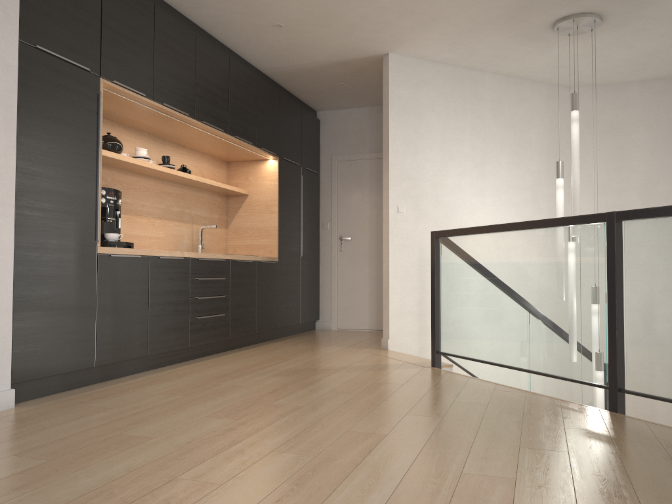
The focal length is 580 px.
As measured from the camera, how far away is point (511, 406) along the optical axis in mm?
3016

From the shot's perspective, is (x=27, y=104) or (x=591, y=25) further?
(x=591, y=25)

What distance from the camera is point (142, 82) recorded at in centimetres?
398

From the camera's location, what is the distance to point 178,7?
4.41 meters

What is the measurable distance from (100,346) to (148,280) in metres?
0.61

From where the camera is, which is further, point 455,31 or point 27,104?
point 455,31

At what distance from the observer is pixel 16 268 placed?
3010 millimetres

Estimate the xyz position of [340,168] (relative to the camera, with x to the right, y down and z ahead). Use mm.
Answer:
(60, -1016, 7123)

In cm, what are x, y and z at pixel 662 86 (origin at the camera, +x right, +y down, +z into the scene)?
(336, -170, 600)

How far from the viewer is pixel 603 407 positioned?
442cm

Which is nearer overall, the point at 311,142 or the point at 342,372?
the point at 342,372

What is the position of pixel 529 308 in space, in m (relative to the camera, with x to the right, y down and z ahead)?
(1.15, 0.34, 3.45)

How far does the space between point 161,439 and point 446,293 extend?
7.83 feet

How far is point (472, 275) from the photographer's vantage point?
12.9 feet

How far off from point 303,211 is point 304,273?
0.71m

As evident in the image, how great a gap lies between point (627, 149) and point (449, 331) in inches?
133

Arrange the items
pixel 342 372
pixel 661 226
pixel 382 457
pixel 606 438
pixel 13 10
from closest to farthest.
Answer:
pixel 382 457 → pixel 606 438 → pixel 661 226 → pixel 13 10 → pixel 342 372

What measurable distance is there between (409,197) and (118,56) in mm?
2734

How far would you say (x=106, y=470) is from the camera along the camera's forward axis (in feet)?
6.64

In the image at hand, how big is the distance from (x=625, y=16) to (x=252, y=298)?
392cm

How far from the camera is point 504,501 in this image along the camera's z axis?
5.78 ft

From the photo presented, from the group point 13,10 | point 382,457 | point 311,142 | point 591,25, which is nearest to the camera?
point 382,457

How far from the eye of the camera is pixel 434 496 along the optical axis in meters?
1.80
